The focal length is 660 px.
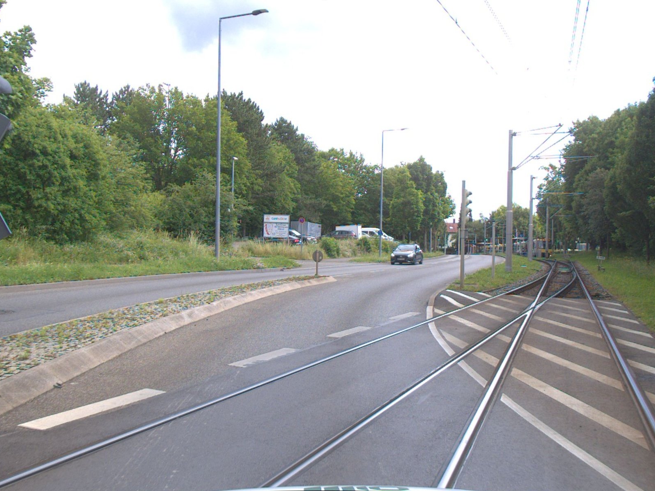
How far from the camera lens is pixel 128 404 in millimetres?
5868

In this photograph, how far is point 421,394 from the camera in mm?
6829

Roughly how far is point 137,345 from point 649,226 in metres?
49.5

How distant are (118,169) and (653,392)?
2839 cm

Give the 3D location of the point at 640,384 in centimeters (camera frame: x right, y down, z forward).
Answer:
(358, 151, 760)

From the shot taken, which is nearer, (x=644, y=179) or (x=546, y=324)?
(x=546, y=324)

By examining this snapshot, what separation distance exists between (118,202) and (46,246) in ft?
23.6

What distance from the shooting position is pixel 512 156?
1360 inches

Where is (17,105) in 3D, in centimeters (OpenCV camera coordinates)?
(-725, -313, 1539)

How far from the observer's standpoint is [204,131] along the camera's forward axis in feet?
216

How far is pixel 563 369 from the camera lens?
328 inches

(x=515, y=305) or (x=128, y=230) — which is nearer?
(x=515, y=305)

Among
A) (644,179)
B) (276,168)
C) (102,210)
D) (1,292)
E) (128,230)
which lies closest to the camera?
(1,292)

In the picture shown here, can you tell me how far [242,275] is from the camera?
26532 mm

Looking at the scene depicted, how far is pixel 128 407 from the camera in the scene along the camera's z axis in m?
5.83

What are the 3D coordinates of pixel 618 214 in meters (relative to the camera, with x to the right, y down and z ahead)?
(22.06, -2.26, 50.22)

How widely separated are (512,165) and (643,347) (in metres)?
25.1

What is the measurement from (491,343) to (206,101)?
57.2 meters

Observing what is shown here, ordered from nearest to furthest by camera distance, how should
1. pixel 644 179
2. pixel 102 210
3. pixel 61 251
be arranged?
1. pixel 61 251
2. pixel 102 210
3. pixel 644 179

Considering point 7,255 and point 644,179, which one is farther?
point 644,179

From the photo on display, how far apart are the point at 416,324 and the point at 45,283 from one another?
9802mm

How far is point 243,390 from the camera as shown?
6.60m

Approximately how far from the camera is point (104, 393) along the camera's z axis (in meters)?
6.20
